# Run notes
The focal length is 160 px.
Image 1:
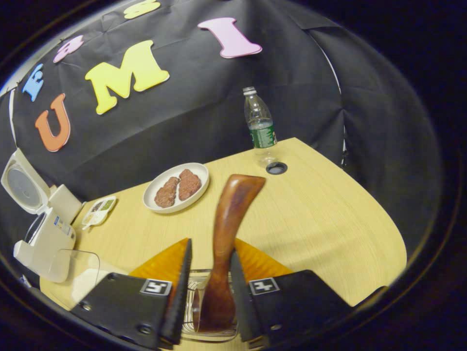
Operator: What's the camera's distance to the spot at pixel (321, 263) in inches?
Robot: approx. 6.6 in
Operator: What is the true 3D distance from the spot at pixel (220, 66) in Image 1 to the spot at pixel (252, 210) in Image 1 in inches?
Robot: approx. 23.5 in
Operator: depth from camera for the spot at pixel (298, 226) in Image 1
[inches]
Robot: approx. 9.4 in
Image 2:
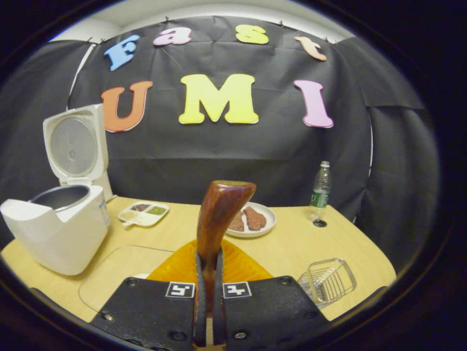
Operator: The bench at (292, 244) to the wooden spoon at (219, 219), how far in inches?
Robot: approx. 14.9 in
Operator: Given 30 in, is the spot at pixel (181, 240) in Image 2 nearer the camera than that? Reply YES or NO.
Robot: YES
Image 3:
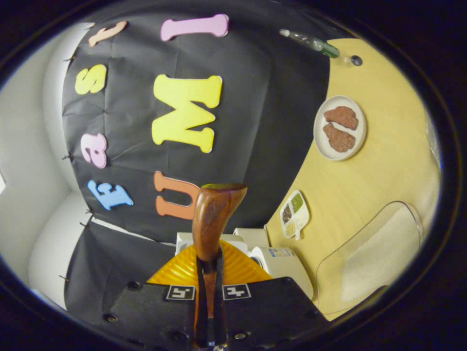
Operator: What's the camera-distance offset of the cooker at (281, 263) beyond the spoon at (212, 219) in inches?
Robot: approx. 9.6 in
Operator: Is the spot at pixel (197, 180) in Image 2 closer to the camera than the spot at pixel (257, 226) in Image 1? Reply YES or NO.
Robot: NO
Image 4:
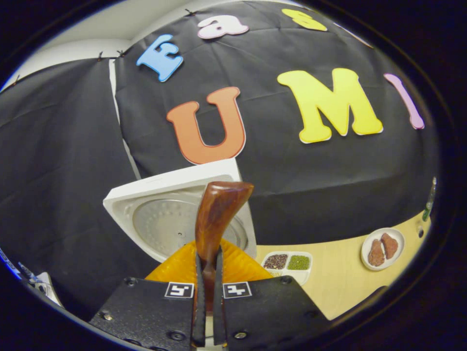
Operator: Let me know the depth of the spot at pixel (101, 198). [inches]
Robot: approx. 19.3 in
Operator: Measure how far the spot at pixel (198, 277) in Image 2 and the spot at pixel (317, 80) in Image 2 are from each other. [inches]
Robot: approx. 42.3 in
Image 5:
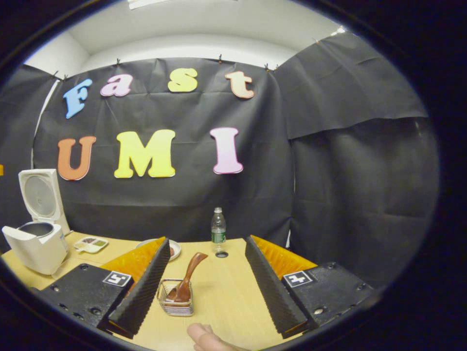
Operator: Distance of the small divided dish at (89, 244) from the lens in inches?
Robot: approx. 16.8 in
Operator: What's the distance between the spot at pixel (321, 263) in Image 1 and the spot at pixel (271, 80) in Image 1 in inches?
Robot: approx. 27.6 in
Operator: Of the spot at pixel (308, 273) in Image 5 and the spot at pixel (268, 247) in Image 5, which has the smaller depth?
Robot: the spot at pixel (308, 273) in Image 5
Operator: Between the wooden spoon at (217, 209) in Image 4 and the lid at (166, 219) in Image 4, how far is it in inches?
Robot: approx. 5.2 in
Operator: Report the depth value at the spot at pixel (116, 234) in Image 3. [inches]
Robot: approx. 34.2 in
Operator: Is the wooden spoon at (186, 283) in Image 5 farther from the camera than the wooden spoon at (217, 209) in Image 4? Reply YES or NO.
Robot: YES
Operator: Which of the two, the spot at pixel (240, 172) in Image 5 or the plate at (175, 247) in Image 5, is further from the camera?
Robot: the spot at pixel (240, 172) in Image 5
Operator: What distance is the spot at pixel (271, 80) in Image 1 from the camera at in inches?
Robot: approx. 21.3 in
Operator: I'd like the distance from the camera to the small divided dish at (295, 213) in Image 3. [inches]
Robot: approx. 21.3 in
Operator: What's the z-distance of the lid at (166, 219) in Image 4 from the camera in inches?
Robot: approx. 7.5 in
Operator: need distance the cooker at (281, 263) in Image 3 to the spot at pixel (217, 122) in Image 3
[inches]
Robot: approx. 24.3 in
